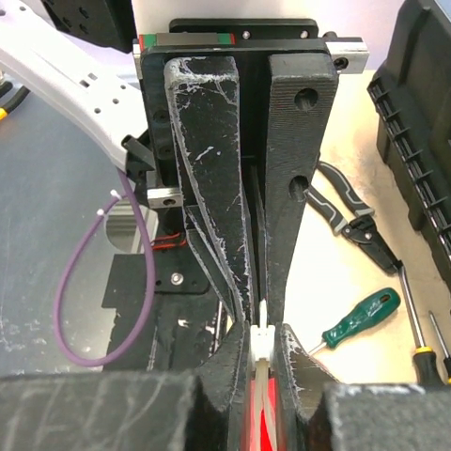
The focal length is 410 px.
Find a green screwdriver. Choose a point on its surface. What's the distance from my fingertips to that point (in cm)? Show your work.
Where the fingertips would meet: at (263, 331), depth ≈ 14.6 cm
Green screwdriver: at (359, 318), depth ≈ 40.0 cm
Ahead = object depth - fingertip depth = 40.0 - 14.6 = 25.4 cm
Right of the fingertips ≈ 9.0 cm
Down from the fingertips ≈ 5.0 cm
Total distance = sqrt(ahead^2 + right^2 + down^2) = sqrt(25.4^2 + 9.0^2 + 5.0^2) = 27.4 cm
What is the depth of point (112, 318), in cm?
43.5
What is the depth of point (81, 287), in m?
0.458
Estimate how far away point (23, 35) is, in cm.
35.8
